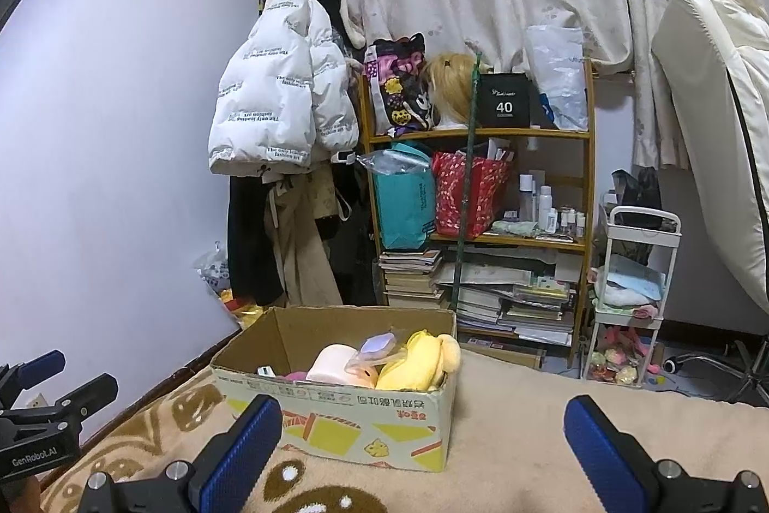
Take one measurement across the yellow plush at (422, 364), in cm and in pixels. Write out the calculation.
Real size ~ 6.3 cm
Opposite edges: (401, 389), (449, 335)
Apparent size = sqrt((449 - 401)**2 + (389 - 335)**2) = 72 px
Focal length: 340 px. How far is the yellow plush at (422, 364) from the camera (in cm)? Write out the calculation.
Depth = focal length * real size / apparent size = 340 * 6.3 / 72 = 29.8 cm
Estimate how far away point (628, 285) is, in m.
0.777
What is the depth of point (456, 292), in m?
0.973
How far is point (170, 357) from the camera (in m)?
1.014
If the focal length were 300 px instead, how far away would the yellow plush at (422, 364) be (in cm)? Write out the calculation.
Depth = focal length * real size / apparent size = 300 * 6.3 / 72 = 26.2 cm
